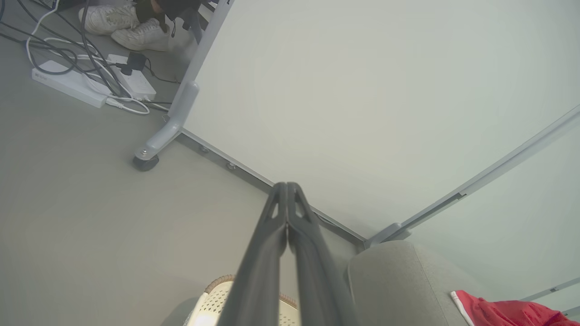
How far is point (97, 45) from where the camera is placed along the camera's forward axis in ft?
2.820

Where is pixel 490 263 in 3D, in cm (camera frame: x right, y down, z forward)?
(99.6, 45.5, 105.8)

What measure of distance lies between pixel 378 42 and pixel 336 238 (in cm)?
77.7

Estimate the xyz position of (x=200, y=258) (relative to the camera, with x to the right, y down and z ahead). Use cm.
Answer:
(-23.5, 22.5, 57.3)

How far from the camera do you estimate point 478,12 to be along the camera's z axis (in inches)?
19.93

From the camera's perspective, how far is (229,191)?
31.33 inches

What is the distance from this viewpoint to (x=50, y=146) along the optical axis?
1.679 ft

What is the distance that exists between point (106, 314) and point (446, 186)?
1.048 meters

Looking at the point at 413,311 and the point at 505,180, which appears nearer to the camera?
the point at 413,311

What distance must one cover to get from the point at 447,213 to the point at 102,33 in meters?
1.667

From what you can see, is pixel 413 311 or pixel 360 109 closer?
pixel 413 311

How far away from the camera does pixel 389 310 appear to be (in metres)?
0.542

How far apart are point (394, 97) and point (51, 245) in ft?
2.898

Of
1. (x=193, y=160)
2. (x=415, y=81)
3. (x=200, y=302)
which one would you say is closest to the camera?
(x=200, y=302)

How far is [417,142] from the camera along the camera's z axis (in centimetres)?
72.2

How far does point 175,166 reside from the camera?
715 millimetres

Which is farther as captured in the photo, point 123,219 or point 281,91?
point 281,91

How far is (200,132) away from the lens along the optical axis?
2.444 feet

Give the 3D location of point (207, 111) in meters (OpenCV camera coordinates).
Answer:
(-0.263, -0.197, 0.698)

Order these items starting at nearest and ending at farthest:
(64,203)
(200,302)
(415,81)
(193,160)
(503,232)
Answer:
(200,302) < (64,203) < (415,81) < (193,160) < (503,232)

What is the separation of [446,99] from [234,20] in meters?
0.630

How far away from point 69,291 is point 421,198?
1.047 meters

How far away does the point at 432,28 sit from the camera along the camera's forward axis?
53.4 centimetres
